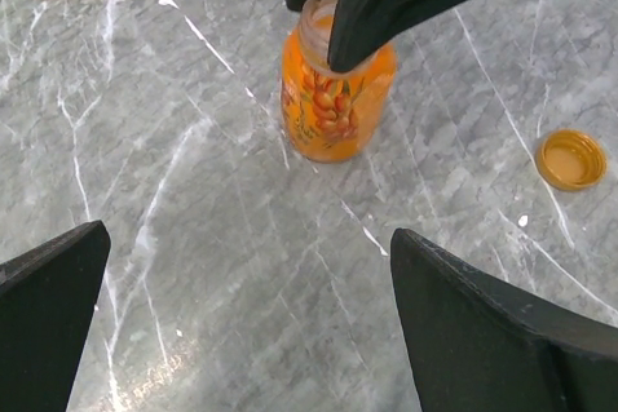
The arm sets a ruler down so it separates the round bottle cap seen at x=572, y=162 from the orange bottle seen at x=334, y=110. Which side of the ruler is the round bottle cap seen at x=572, y=162 on in the image, right or left?
A. right B. left

A

For someone standing behind the camera and facing the same way, is the round bottle cap seen at x=572, y=162 to their right or left of the orange bottle seen at x=334, y=110?
A. left B. right

B

